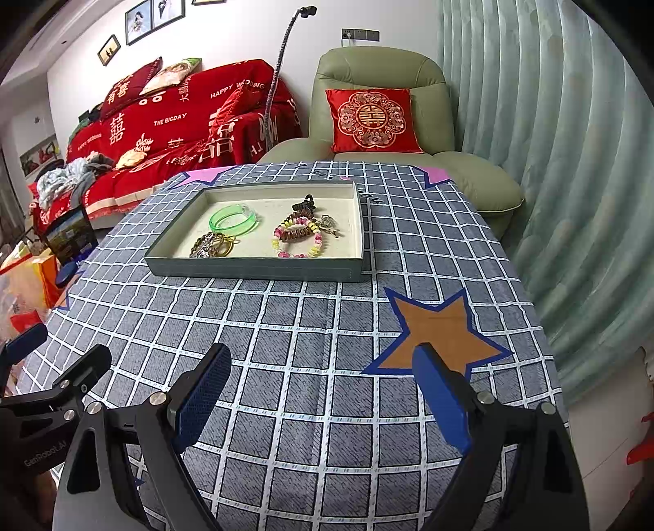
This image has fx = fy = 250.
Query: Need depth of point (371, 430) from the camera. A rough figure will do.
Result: 0.17 m.
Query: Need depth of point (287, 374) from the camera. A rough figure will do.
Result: 0.21 m.
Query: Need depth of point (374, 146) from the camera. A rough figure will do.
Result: 0.95 m.
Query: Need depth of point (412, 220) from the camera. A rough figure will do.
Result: 0.38 m.
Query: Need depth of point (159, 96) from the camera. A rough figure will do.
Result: 1.18 m.
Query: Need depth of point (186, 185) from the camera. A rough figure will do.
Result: 0.54 m.
